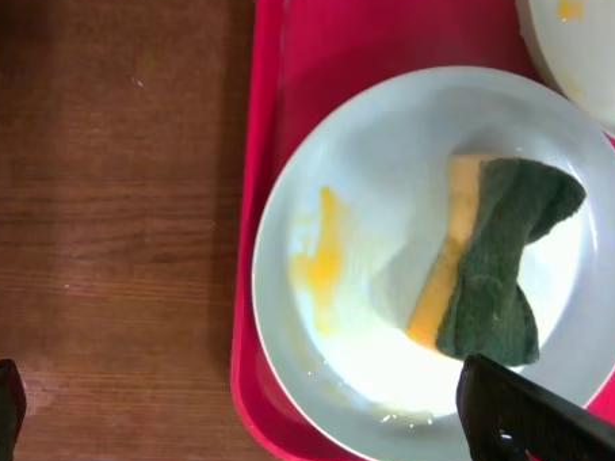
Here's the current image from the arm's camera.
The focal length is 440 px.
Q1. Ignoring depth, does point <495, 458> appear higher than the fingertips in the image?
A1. no

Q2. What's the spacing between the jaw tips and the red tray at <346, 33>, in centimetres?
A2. 17.6

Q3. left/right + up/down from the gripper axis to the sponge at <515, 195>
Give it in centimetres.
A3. 11.6 right, then 0.2 up

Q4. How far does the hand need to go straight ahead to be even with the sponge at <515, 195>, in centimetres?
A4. 10.3

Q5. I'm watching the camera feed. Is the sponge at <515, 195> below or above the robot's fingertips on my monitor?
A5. above

